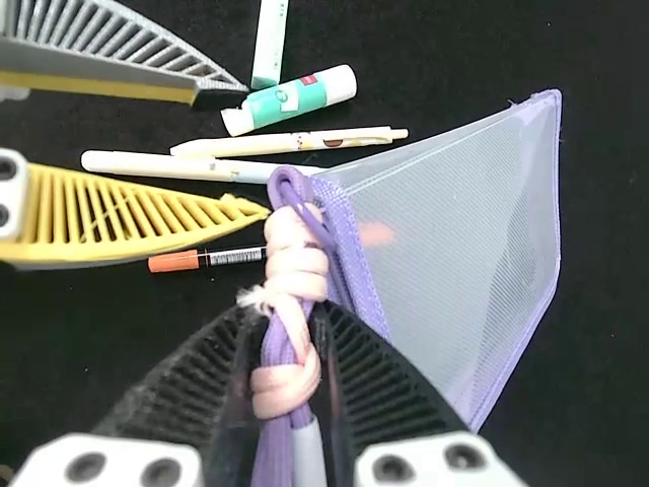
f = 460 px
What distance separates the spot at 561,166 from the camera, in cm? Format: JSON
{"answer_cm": 31.9}
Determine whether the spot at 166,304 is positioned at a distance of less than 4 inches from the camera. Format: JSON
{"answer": false}
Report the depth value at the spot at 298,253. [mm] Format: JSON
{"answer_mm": 115}
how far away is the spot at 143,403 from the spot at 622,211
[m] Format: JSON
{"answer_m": 0.349}
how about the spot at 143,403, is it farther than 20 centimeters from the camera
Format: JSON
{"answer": false}
